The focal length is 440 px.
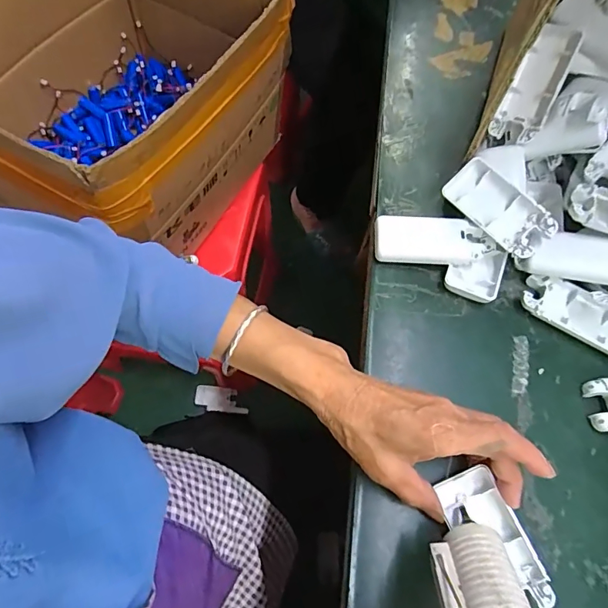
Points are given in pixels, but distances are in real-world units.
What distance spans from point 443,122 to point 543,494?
1.174ft

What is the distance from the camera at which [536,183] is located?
419mm

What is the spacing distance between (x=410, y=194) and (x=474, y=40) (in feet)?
0.747

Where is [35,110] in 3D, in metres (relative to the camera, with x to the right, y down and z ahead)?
(-0.380, -0.274, 0.627)

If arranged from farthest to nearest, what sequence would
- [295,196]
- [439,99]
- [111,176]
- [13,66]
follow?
[295,196], [13,66], [439,99], [111,176]

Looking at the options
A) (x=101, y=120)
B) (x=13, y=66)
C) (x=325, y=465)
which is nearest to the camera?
(x=13, y=66)

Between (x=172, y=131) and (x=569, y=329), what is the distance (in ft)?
1.312

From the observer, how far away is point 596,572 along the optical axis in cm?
31.5

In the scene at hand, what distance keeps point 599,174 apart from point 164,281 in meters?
0.363

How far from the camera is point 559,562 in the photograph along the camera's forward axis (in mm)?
315

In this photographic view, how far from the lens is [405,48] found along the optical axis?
0.490 meters

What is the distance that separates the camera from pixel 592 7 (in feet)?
1.154

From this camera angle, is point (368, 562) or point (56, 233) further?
point (368, 562)

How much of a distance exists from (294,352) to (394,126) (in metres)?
0.274

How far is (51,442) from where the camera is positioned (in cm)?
31.9

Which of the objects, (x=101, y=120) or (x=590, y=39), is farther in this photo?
(x=101, y=120)

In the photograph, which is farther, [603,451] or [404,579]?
[603,451]

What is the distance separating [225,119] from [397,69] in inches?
7.73

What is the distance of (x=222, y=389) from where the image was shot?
3.401 ft

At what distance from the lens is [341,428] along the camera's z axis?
0.295 meters

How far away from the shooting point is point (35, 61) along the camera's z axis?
0.588 meters

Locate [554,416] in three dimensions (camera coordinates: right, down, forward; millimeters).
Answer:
(202, 91, 356)

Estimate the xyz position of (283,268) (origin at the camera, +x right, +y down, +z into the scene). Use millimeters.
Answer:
(-57, -100, 1240)
